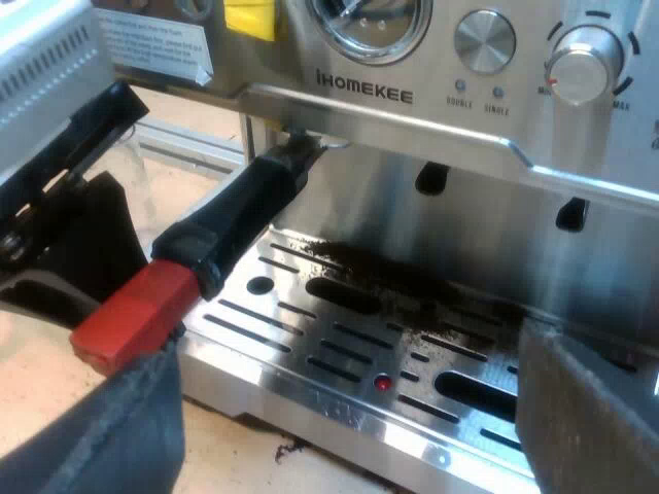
What depth would a depth sensor at the camera report for the small red float at (383, 383)? Answer in mm. Answer in JSON. Answer: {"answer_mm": 370}
What's the as-the-crow-flies distance from the slotted metal drip tray at (309, 365) to the small red float at (383, 383)? Answer in mm. Answer in JSON. Answer: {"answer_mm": 46}
Point (79, 46) to the pressure gauge at (360, 21), how far? Answer in mm. Answer in JSON. Answer: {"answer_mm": 94}
